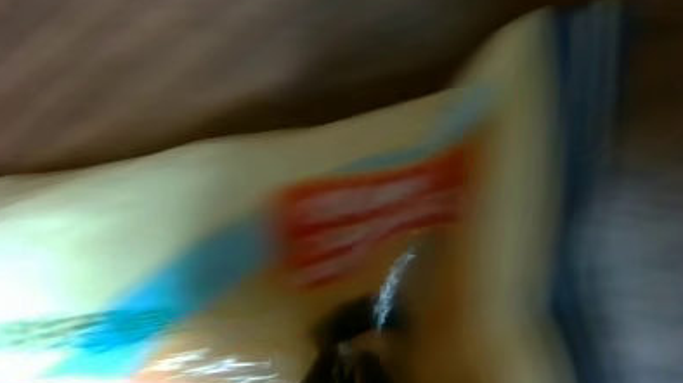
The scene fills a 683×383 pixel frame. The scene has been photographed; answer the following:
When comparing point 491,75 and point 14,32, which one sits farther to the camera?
point 14,32

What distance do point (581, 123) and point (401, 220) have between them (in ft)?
0.107

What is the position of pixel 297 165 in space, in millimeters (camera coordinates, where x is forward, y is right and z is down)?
(98, -8, -5)

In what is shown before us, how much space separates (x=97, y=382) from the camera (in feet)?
0.400

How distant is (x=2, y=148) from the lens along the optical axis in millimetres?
119

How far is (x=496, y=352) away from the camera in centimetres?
10.1

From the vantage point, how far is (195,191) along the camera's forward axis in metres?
0.106

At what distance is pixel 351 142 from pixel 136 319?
0.060 metres

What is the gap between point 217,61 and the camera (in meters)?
0.097

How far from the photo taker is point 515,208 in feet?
0.300

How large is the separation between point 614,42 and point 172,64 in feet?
0.236

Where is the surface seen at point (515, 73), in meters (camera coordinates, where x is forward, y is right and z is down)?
(0.084, 0.026, -0.018)

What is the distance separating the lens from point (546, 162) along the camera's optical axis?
0.288ft

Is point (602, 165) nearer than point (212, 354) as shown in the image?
Yes

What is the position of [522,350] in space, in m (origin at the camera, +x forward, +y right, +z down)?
(0.101, 0.032, 0.029)

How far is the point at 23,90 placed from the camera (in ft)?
0.364

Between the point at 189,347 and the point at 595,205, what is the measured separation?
3.20 inches

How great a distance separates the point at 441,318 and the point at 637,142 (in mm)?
44

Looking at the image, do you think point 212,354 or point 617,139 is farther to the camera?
point 212,354

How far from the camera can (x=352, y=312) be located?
0.105m

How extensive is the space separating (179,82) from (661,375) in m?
0.100
